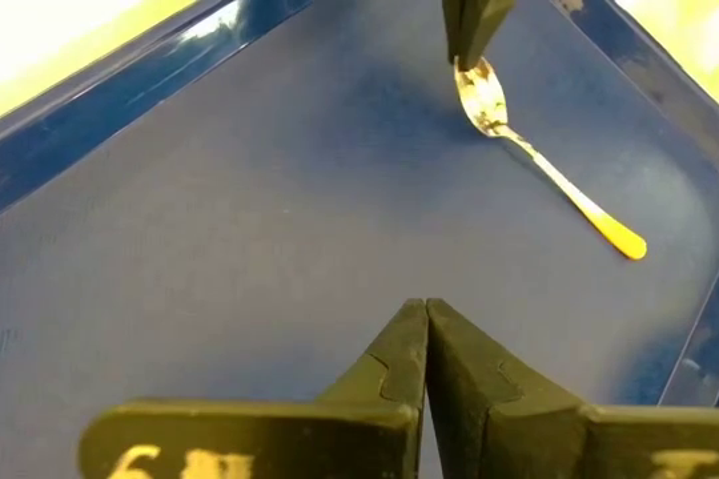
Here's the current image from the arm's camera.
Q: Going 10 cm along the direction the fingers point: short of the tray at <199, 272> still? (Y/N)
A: N
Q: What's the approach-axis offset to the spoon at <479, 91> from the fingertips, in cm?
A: 16.7 cm
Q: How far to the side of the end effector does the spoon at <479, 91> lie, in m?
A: 0.046 m to the right
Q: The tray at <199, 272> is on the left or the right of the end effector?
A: left
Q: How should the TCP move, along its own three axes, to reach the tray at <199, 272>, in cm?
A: 9.2 cm to the left; 2.3 cm down; 8.0 cm forward
